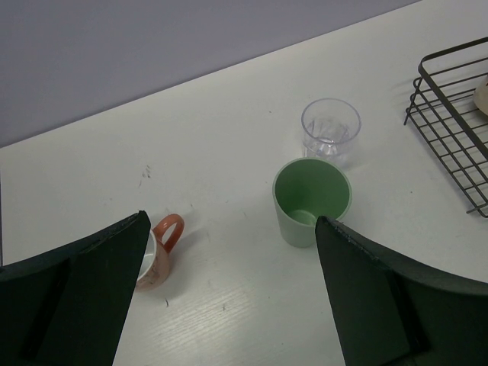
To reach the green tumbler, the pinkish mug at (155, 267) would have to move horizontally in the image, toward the right.
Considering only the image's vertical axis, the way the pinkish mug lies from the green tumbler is down.
